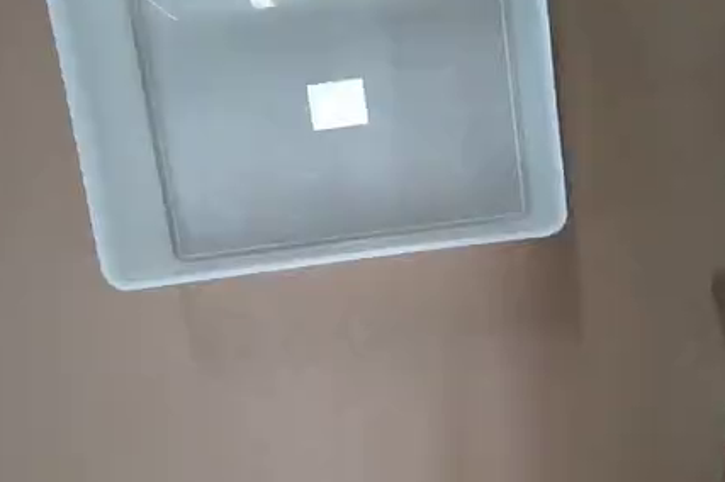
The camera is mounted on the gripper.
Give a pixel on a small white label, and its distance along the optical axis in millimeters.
(338, 104), 534 millimeters

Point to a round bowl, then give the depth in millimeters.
no round bowl in this image

